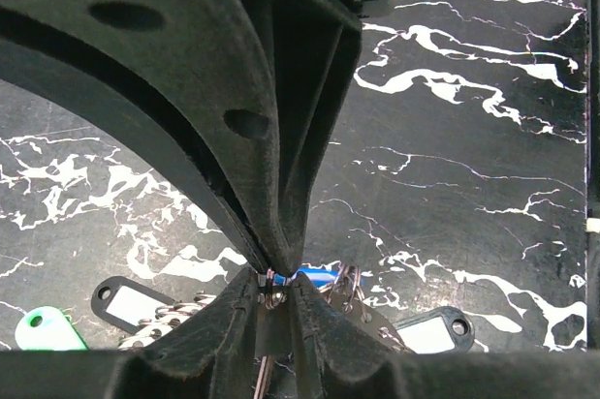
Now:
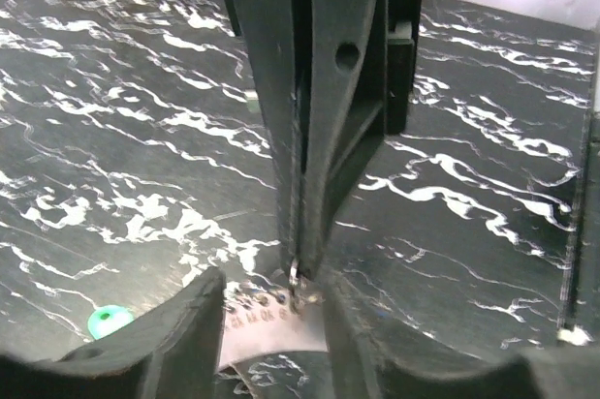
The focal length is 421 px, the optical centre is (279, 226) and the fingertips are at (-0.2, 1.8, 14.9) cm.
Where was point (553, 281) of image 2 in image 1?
[572, 161]
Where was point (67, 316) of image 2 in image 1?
out of view
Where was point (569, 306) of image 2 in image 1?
[594, 188]
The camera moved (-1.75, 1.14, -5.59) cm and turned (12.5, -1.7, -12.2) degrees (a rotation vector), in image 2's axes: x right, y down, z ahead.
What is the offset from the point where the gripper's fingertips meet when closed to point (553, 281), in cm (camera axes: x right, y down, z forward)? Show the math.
In image 1: (572, 161)
Lens distortion: small
Corrected for the turn = (572, 161) rotated by (-12.5, 1.7, 12.2) degrees = (590, 319)
Shift in y = 319 - 281 = 38 px
Pixels from centre = 319 - 226 = 93 px
Depth = (focal length * move down - pixels from centre * move ahead) / shift = (421 * 1.14 - 93 * (-5.59)) / 38 = (479.94 - (-519.87)) / 38 = 999.81 / 38 = 26.3 cm
Right of the camera ≈ 17.4 cm
Down from the camera ≈ 3.5 cm
From the fingertips = (right, down, depth) - fingertips = (17.4, 3.5, 26.3) - (-0.2, 1.8, 14.9) = (17.6, 1.7, 11.4) cm
Would closing now pinch that exact spot? no
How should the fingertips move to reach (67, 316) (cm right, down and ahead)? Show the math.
In image 1: out of view, so can't triangulate
Estimated depth ≈ 24.4 cm
Right of the camera = (x - centre x) * depth / focal length = (67 - 279) * 24.4 / 421 = -12.3 cm
Down from the camera = (y - centre y) * depth / focal length = (316 - 226) * 24.4 / 421 = 5.2 cm
From the fingertips = (right, down, depth) - fingertips = (-12.3, 5.2, 24.4) - (-0.2, 1.8, 14.9) = (-12.1, 3.4, 9.5) cm
Would closing now pinch that exact spot? no
